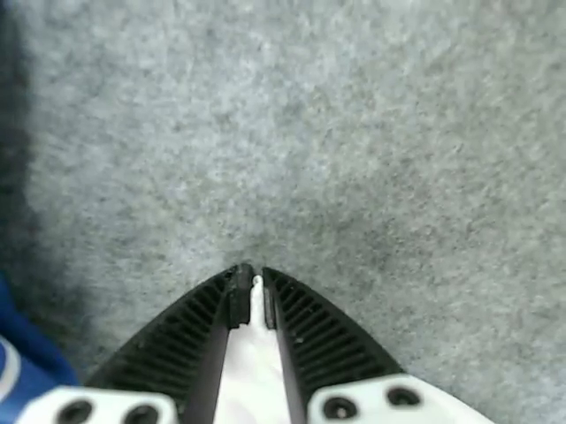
[request] What is the depth value of pixel [89, 329]?
[reply] 12.3 cm
[request] Is pixel [493, 259] less than 21 cm out from the lens? Return a boolean.
[reply] true
[request] How far does the camera sit from pixel [151, 299]?
[reply] 12.0 cm
[request] What is the distance between the camera and pixel [202, 152]?
[reply] 10.5 cm
[request] Depth estimate for pixel [159, 255], please.
[reply] 11.5 cm
[request] What depth does the camera see pixel [47, 86] at?
[reply] 9.7 cm
